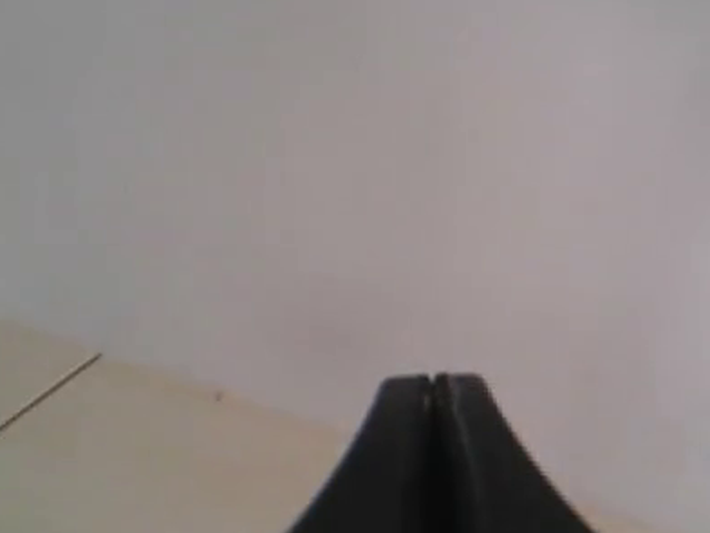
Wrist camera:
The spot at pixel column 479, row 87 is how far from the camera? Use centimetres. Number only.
65.5
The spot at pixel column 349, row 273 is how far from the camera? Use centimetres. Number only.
74.6
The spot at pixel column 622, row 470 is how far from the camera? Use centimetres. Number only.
74.9
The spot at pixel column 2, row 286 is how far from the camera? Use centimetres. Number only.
84.4
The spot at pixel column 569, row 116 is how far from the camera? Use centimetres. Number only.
64.6
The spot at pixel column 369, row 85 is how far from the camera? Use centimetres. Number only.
67.7
